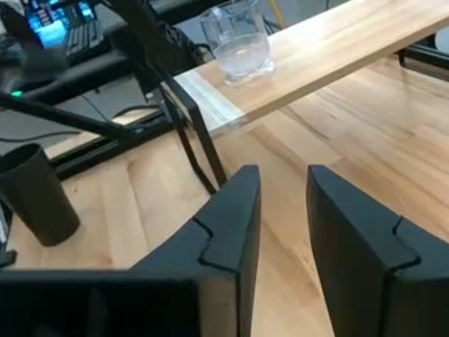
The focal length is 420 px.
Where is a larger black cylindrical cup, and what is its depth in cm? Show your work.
Pixel: (21, 175)
Opposite edges: (7, 153), (64, 239)
Apparent span = √((64 - 7)² + (239 - 153)²) = 103 px
Actual span ≈ 14.1 cm
Depth = focal length · actual span / apparent span = 420 · 14.1 / 103 = 57.5 cm
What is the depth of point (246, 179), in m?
0.094
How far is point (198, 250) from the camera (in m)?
0.062
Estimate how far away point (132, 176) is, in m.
0.690
